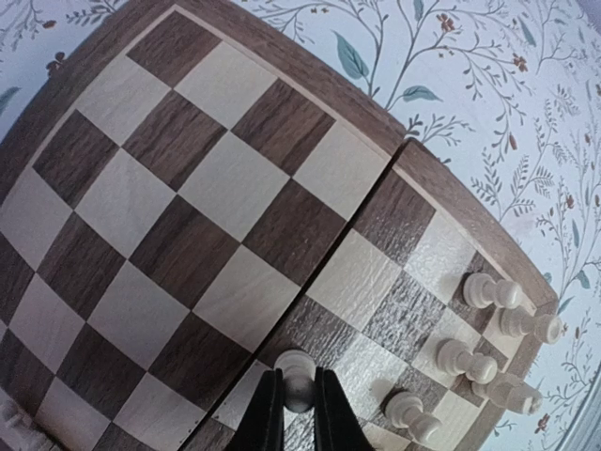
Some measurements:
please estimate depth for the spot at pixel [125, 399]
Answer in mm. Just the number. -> 99
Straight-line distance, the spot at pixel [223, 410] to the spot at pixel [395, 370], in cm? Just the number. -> 7.2
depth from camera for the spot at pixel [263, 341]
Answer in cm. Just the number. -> 11.2
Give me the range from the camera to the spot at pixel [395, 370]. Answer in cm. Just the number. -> 12.1
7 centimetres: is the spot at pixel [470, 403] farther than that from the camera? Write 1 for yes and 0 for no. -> 1
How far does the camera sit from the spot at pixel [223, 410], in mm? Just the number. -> 106
